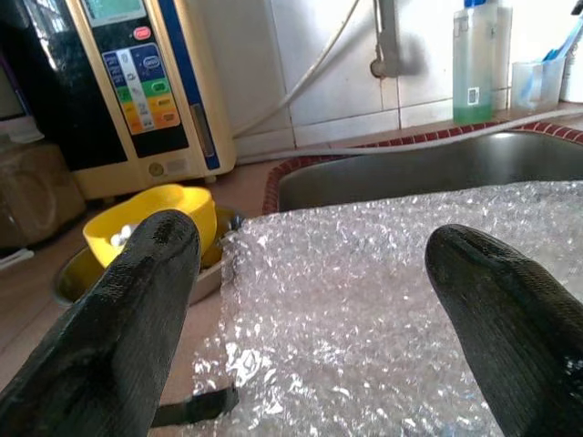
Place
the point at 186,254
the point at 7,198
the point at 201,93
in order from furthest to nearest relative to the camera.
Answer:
the point at 201,93
the point at 7,198
the point at 186,254

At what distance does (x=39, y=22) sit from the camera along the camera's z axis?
435mm

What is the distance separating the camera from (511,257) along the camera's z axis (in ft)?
0.253

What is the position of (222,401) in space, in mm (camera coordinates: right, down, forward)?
(-36, 92, 182)

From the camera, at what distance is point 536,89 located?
582 millimetres

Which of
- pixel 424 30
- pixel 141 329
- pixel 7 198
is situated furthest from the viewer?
pixel 424 30

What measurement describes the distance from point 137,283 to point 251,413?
127mm

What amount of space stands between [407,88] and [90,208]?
1.820 feet

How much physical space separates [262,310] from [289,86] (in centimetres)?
50.7

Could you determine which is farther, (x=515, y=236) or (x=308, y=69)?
(x=308, y=69)

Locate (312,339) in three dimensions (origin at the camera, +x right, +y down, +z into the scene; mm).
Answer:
(10, 64, 194)

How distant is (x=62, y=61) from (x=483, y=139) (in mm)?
606

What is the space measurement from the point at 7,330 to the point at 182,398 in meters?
0.197

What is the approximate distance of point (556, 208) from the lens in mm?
234

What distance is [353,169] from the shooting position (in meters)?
0.598

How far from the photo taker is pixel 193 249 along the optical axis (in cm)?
9.6

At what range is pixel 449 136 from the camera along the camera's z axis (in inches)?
23.53

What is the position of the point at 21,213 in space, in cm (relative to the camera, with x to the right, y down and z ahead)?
(-31.5, -0.5, 41.8)

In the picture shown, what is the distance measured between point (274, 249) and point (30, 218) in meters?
0.342

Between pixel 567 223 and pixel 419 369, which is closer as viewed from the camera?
pixel 419 369

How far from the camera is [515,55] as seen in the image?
626 mm

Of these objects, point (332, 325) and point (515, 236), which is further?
point (515, 236)

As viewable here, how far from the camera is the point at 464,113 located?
61.1 centimetres
